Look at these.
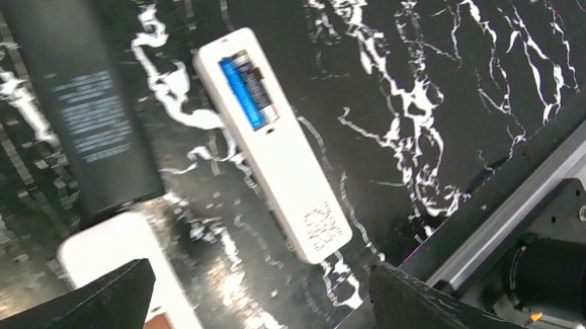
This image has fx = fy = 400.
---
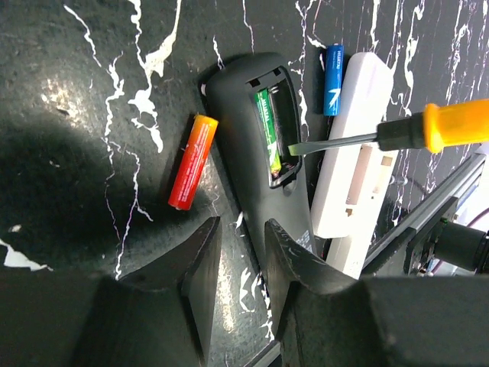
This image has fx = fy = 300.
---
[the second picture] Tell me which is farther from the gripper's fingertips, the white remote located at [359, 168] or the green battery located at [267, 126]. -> the white remote
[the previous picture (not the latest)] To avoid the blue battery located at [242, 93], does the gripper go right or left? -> right
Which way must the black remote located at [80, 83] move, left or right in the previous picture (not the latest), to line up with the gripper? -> right
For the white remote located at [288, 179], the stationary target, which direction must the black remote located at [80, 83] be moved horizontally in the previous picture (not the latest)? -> right
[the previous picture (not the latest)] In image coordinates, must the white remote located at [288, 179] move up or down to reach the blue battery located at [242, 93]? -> up
